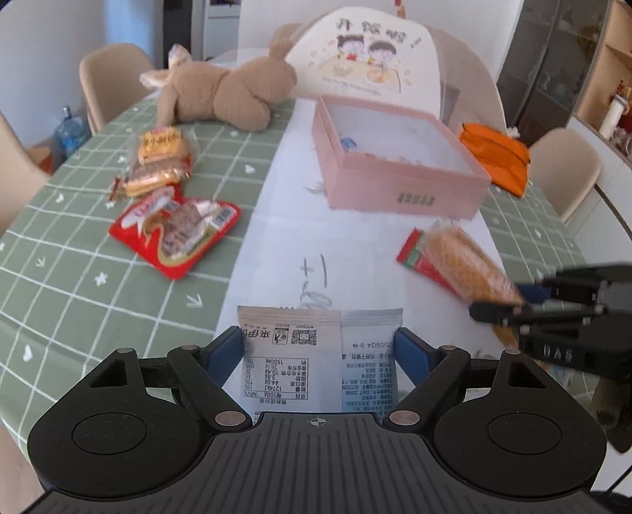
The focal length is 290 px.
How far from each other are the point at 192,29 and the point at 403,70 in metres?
3.948

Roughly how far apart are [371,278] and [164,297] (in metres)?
0.180

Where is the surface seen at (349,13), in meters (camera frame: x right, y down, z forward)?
(0.070, -0.526, 0.463)

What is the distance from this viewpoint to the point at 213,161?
0.350m

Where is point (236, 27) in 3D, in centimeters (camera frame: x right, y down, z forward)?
(-104.3, -302.7, 286.0)

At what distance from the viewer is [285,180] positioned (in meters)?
0.341

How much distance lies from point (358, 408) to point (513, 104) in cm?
202.4

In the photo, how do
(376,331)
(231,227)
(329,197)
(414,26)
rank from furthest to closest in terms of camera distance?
(414,26) → (329,197) → (231,227) → (376,331)

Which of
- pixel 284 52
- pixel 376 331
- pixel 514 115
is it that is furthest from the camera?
pixel 514 115

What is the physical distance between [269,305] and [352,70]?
47.8cm

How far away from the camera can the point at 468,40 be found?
136.0 cm

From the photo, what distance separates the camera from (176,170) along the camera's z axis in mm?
291

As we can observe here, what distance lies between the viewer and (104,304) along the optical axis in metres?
0.202

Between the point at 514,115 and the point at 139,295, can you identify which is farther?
the point at 514,115

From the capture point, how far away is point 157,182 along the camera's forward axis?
0.930 ft

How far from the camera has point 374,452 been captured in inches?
1.94

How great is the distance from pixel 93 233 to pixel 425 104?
0.542 meters

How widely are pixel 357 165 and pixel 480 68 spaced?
24.14 inches

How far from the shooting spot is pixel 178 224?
245 mm

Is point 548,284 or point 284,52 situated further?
point 284,52

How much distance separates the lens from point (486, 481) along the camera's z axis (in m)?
0.036

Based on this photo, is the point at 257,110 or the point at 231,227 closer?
the point at 231,227

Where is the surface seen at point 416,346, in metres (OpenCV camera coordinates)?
(0.041, 0.035, 0.112)
